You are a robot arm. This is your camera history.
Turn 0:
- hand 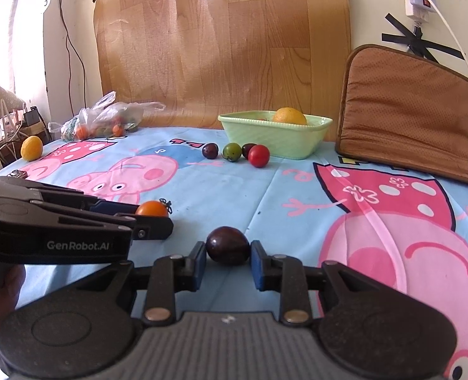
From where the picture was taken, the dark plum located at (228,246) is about 13 cm away.
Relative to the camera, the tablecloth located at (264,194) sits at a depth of 24 cm.
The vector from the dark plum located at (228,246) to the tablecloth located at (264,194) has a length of 12 cm.
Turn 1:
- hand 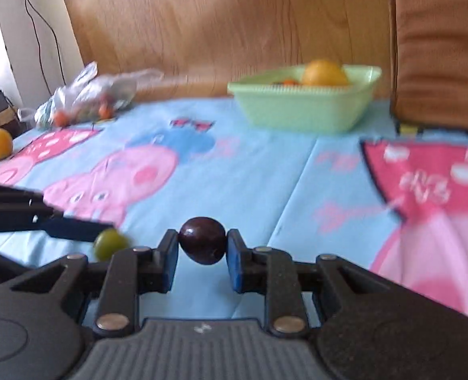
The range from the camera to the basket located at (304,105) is 29 cm.
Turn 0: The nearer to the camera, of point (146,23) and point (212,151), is point (212,151).
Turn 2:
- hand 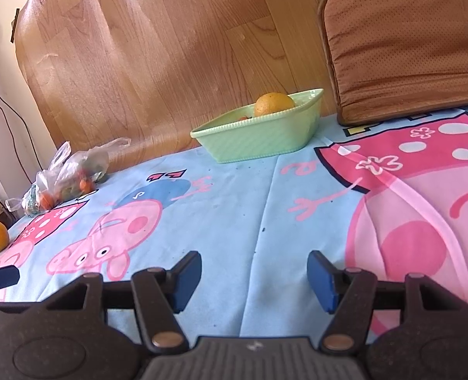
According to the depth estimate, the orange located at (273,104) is 40 cm from the camera.
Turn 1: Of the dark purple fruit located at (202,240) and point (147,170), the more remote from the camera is point (147,170).
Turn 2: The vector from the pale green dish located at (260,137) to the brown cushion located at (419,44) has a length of 34 cm.
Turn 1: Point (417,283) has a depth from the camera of 13 cm.
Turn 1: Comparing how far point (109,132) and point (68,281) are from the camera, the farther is point (109,132).
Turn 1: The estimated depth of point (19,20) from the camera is 58 cm.
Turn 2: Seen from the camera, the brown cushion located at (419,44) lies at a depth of 37 cm.
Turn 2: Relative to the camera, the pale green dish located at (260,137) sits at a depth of 33 cm.
